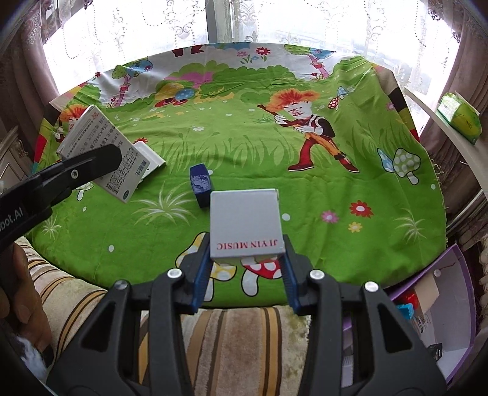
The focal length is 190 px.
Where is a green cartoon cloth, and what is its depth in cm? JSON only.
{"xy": [300, 121], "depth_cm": 34.5}
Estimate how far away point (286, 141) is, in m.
0.304
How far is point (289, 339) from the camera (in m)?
0.106
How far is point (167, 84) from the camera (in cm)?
43.8
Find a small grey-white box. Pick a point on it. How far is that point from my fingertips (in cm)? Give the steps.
Where the fingertips would meet: at (248, 241), depth ≈ 12.9 cm
Small grey-white box: at (244, 217), depth ≈ 10.4 cm
Ahead = object depth - fingertip depth = 10.4 - 12.9 = -2.5 cm
Right of the fingertips ≈ -0.2 cm
Down from the fingertips ≈ -2.1 cm
Straight-line distance = sqrt(ahead^2 + right^2 + down^2) = sqrt((-2.5)^2 + (-0.2)^2 + (-2.1)^2) = 3.3 cm
